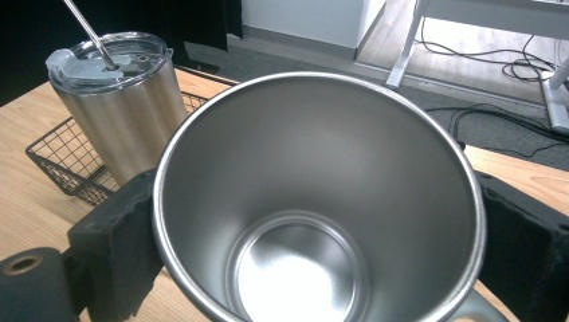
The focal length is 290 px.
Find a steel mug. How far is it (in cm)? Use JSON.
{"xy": [322, 201], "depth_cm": 11.8}
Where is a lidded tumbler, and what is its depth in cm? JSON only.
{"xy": [121, 106], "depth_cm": 21.5}
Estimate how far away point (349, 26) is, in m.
1.631
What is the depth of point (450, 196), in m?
0.079
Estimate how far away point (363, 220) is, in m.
0.108
